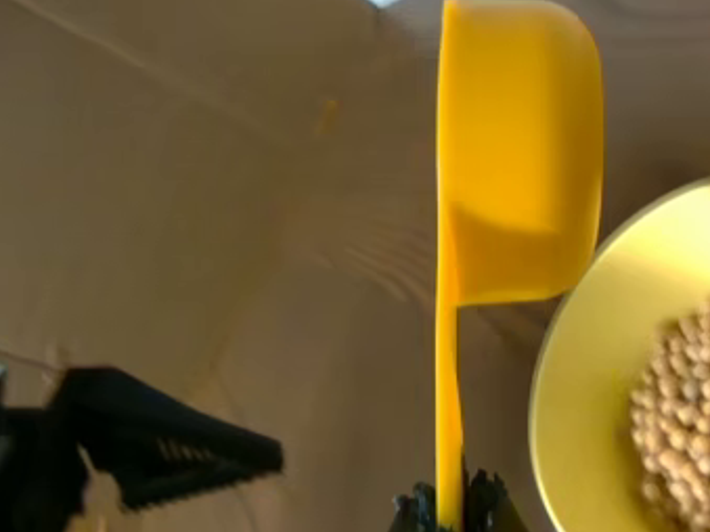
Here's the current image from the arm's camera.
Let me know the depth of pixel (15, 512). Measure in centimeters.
roughly 23.2 cm
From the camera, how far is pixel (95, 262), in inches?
roughly 34.6 in
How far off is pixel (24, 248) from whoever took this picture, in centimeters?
roughly 85.0 cm
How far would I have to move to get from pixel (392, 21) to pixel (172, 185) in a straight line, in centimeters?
roughly 34.5 cm
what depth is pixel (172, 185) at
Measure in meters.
roughly 0.897 m
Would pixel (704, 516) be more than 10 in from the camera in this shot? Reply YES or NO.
NO
